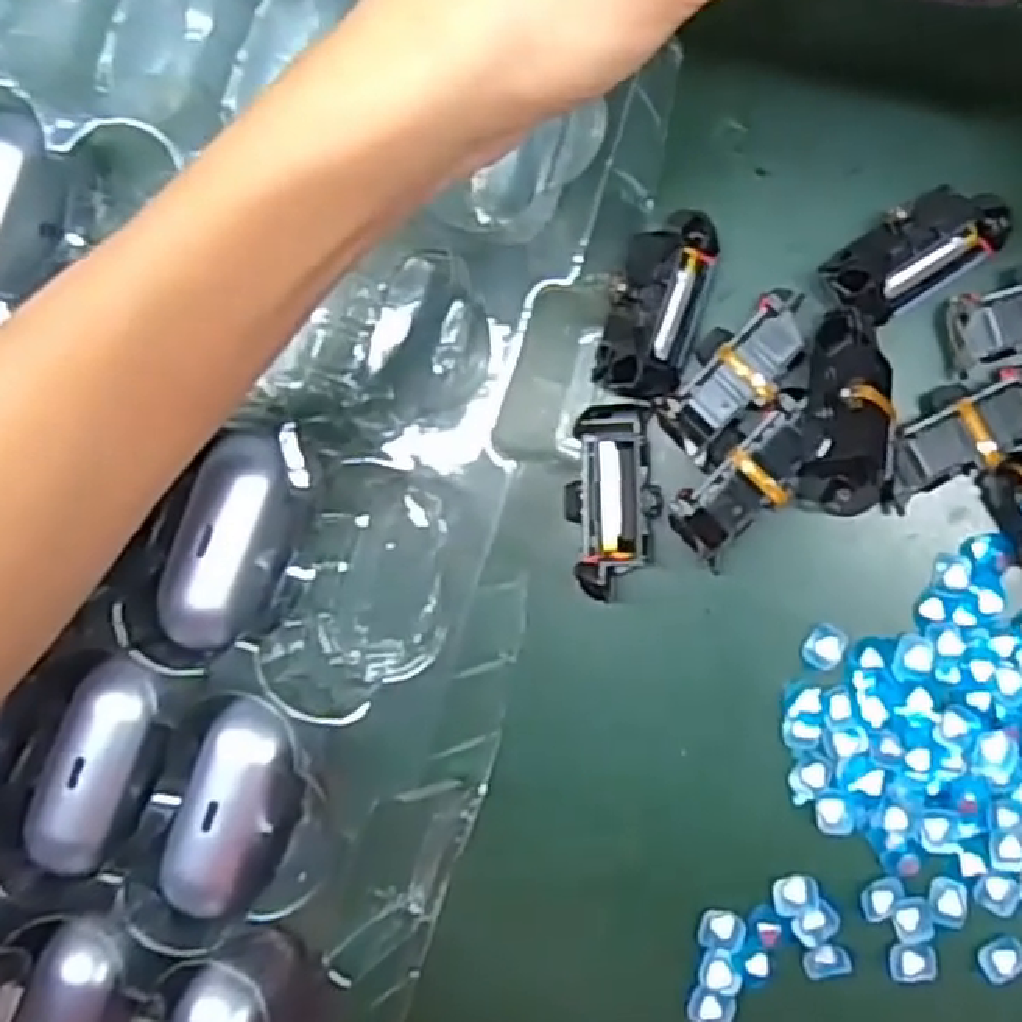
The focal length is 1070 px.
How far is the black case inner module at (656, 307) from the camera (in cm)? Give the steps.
Endpoints: (686, 210), (632, 401)
True span: about 5.7 cm
Span in pixels = sqrt((686 - 632)^2 + (401 - 210)^2) = 198 px
Depth = focal length * true span / span in pixels = 1070 * 5.7 / 198 = 30.8 cm
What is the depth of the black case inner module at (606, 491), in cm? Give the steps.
Endpoints: (585, 409), (610, 599)
True span: about 5.5 cm
Span in pixels = sqrt((610 - 585)^2 + (599 - 409)^2) = 192 px
Depth = focal length * true span / span in pixels = 1070 * 5.5 / 192 = 30.7 cm
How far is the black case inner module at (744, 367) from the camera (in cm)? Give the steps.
Endpoints: (805, 293), (668, 437)
True span: about 5.7 cm
Span in pixels = sqrt((805 - 668)^2 + (437 - 293)^2) = 199 px
Depth = focal length * true span / span in pixels = 1070 * 5.7 / 199 = 30.6 cm
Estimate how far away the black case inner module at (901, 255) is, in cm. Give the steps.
Endpoints: (834, 302), (999, 199)
True span: about 5.6 cm
Span in pixels = sqrt((999 - 834)^2 + (302 - 199)^2) = 195 px
Depth = focal length * true span / span in pixels = 1070 * 5.6 / 195 = 30.7 cm
